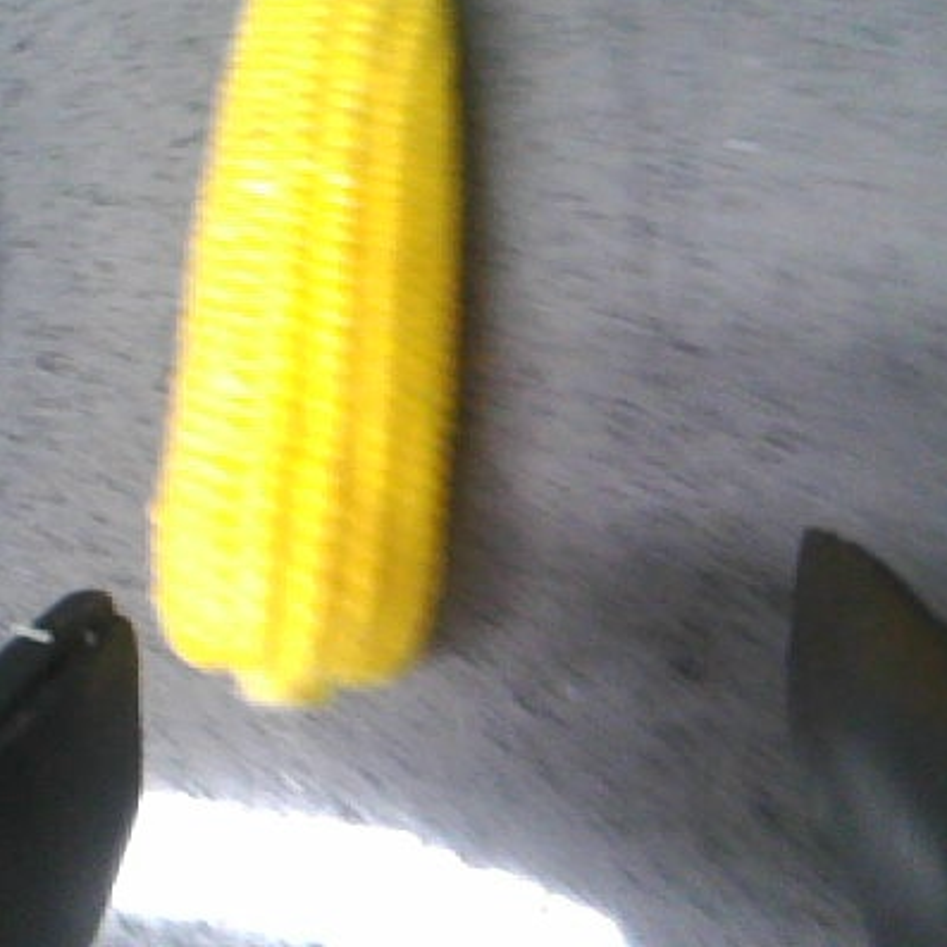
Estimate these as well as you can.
Question: Lateral offset direction of the corn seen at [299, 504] relative to the TCP: left or right? Tell me briefly.
Answer: Left, as far as I can tell.

Question: What distance along the pointing axis separates the jaws from the corn? Tell me briefly.
Answer: 7.6 cm ahead.

